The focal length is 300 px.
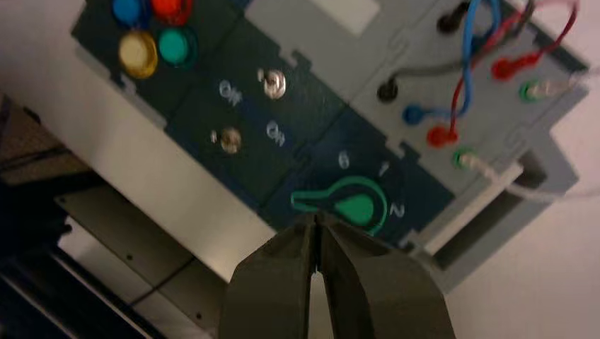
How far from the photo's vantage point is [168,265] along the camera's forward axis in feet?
1.575

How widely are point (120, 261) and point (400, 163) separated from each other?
0.438 metres

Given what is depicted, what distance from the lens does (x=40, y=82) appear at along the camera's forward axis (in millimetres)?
343

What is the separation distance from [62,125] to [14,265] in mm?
164

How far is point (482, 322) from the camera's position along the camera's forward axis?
0.841 ft

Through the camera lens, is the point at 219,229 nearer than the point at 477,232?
No

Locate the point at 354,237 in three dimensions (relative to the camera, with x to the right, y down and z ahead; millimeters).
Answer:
(17, 20, 89)

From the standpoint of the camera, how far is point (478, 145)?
7.69 inches

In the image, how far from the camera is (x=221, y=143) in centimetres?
22.9

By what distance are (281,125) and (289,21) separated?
0.071 meters

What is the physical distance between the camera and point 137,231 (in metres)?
0.504

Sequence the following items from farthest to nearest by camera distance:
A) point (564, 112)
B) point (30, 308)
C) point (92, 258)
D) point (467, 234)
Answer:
point (92, 258) → point (30, 308) → point (467, 234) → point (564, 112)

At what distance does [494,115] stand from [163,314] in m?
0.480

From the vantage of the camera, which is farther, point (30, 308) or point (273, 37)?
point (30, 308)

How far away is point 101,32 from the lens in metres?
0.234

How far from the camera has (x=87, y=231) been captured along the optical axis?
1.495 feet

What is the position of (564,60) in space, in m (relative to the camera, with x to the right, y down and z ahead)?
(0.160, -0.066, 0.179)

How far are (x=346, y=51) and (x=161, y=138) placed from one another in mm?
223

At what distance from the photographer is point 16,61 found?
343 millimetres

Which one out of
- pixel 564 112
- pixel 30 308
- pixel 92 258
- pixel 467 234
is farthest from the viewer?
pixel 92 258

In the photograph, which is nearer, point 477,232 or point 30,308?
point 477,232

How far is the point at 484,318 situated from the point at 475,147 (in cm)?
16.0

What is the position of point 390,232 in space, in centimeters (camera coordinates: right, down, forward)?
(6.6, 4.5, 21.5)
